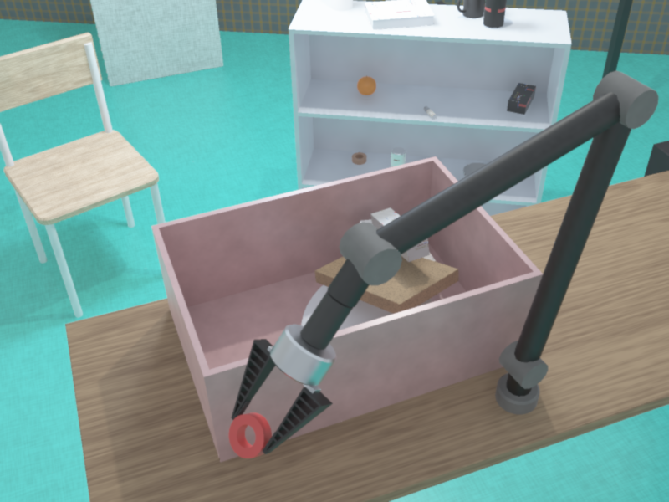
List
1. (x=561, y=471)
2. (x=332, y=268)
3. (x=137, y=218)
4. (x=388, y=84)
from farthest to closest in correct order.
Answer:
(x=137, y=218) > (x=388, y=84) > (x=561, y=471) > (x=332, y=268)

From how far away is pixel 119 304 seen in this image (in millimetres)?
2862

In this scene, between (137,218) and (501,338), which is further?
(137,218)

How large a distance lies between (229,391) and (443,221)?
0.453m

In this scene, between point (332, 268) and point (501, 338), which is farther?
point (332, 268)

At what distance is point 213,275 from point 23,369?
139.5 centimetres

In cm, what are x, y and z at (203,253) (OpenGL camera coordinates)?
(-25.9, -0.6, -151.3)

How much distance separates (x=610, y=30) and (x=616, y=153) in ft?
11.852

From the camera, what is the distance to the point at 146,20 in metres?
4.019

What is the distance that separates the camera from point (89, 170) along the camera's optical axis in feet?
8.960

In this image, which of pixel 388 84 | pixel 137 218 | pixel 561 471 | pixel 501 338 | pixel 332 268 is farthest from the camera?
pixel 137 218

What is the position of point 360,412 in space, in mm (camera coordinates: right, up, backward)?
(45, -289, -1363)

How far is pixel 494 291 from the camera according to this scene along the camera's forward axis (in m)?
1.296

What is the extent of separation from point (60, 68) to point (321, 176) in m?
1.008

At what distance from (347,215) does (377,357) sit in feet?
1.321

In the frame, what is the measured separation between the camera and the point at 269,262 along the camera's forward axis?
1592 millimetres

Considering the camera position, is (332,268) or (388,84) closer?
(332,268)

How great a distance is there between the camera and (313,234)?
159.1 centimetres

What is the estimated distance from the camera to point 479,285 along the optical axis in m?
1.537

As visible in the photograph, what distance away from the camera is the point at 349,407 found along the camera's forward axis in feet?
4.403

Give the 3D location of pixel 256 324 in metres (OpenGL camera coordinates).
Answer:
(-0.158, -0.148, -1.541)

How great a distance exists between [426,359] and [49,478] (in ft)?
4.849

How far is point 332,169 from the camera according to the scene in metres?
2.952
